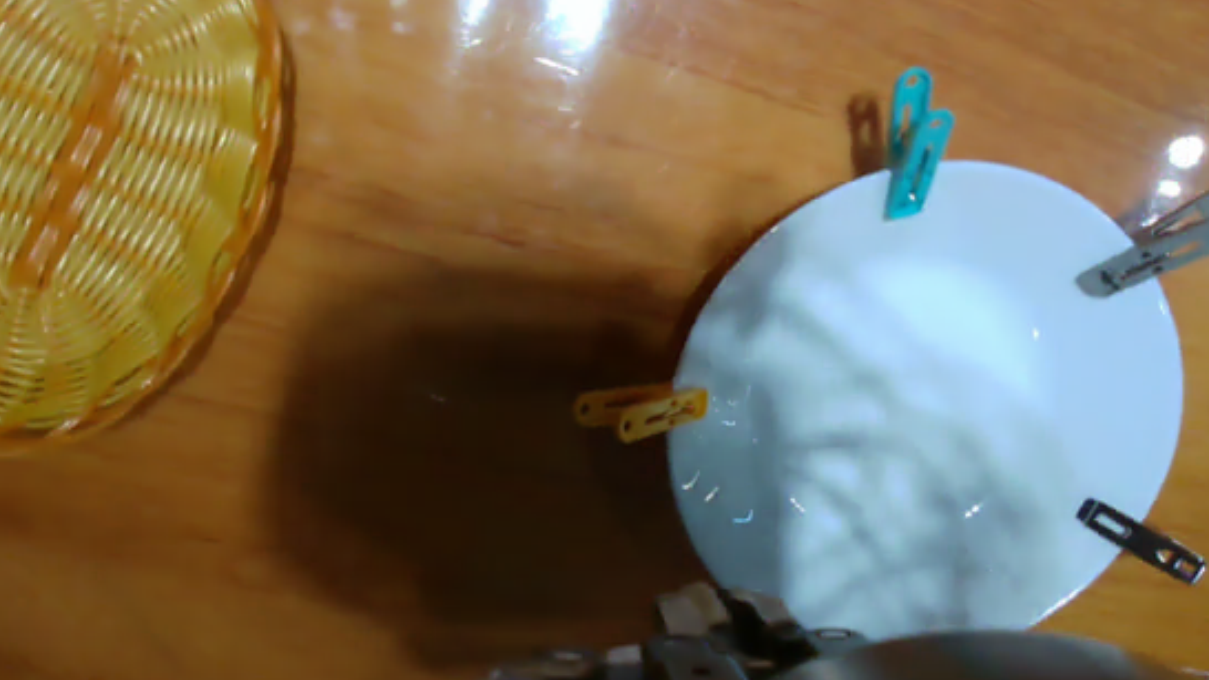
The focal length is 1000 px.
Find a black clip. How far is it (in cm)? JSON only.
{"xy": [1141, 541], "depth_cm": 40.5}
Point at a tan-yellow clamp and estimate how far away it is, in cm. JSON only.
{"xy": [638, 410], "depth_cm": 36.1}
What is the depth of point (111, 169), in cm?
38.1
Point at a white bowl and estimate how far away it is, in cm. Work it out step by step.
Pixel: (931, 430)
Opposite edges: (706, 413), (1183, 382)
Apparent size = sqrt((1183 - 706)**2 + (413 - 382)**2) = 478 px
Physical size ~ 18.5 cm
Depth = focal length * physical size / apparent size = 1000 * 18.5 / 478 = 38.7 cm
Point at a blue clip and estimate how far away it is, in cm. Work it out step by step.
Pixel: (908, 142)
Opposite edges: (913, 213), (926, 72)
Apparent size = sqrt((926 - 913)**2 + (213 - 72)**2) = 142 px
Physical size ~ 5.2 cm
Depth = focal length * physical size / apparent size = 1000 * 5.2 / 142 = 36.6 cm
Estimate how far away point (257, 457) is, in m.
0.419
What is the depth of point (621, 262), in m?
0.407
